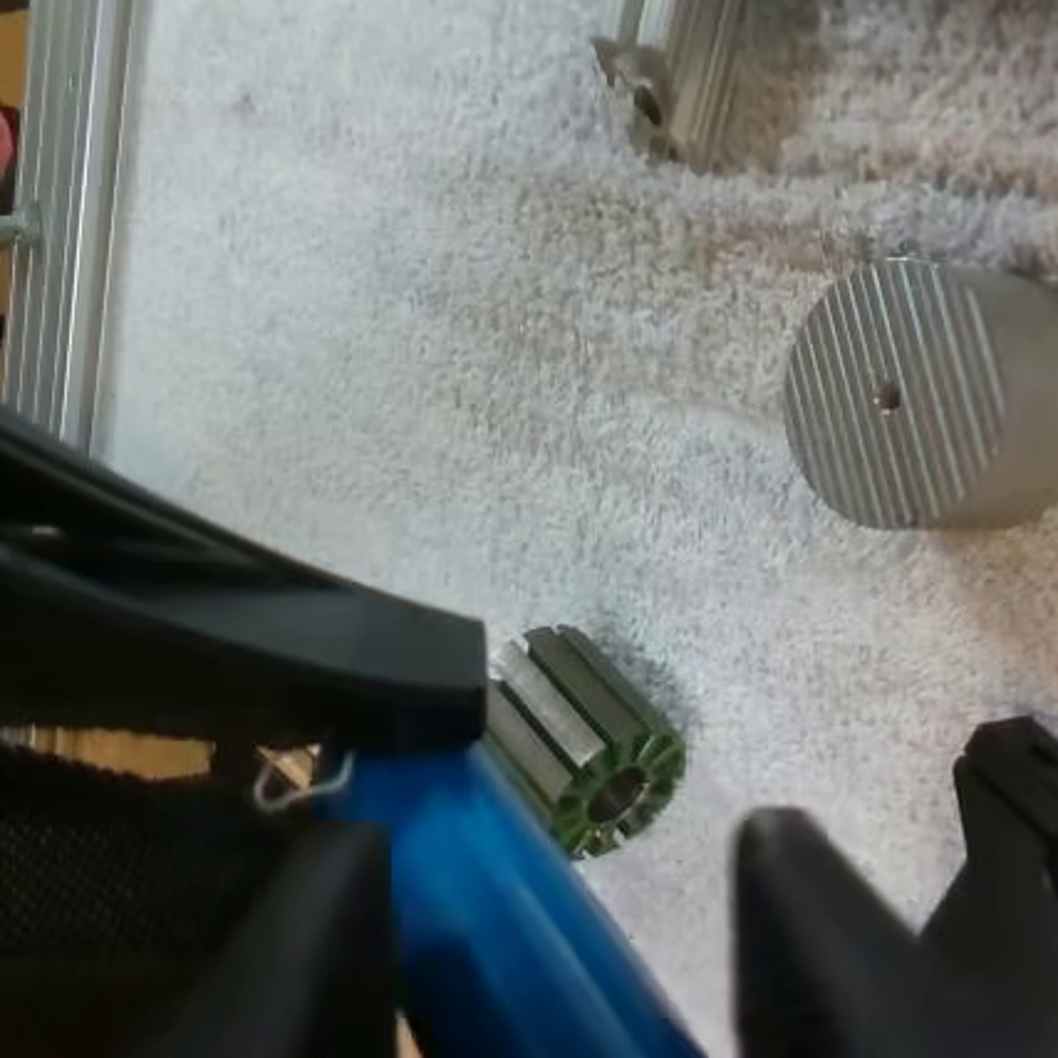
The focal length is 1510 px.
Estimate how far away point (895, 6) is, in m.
0.305
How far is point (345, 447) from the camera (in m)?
0.480
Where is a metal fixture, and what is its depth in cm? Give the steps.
Location: (942, 387)
Endpoints: (938, 526), (947, 268)
Size in pixels = sqrt((947 - 938)^2 + (526 - 268)^2) = 258 px
True size ≈ 4.5 cm
Distance from the camera = focal length * true size / size in pixels = 1510 * 4.5 / 258 = 26.3 cm
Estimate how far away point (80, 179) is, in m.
0.610
